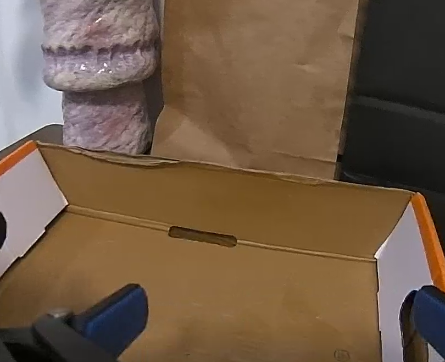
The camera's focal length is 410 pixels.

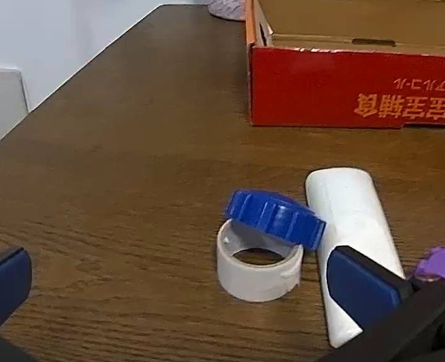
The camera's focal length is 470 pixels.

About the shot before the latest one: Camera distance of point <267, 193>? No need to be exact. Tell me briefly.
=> Looks like 12 in.
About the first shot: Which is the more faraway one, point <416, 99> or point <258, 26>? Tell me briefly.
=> Point <258, 26> is further.
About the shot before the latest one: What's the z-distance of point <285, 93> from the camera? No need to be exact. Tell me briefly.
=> Roughly 14 in.
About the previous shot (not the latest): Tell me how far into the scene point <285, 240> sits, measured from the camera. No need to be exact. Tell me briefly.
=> I'd say 13 in.
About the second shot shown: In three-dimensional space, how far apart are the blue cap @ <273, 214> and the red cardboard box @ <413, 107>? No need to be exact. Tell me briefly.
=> My estimate is 8 in.
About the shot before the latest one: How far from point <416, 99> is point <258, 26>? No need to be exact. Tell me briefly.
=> About 6 in, straight-line.
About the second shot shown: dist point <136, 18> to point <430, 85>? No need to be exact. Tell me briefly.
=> approx 23 in
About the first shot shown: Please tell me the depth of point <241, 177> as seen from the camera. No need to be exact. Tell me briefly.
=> It's 12 in away.
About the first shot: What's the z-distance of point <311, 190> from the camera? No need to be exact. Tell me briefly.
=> Looks like 12 in.
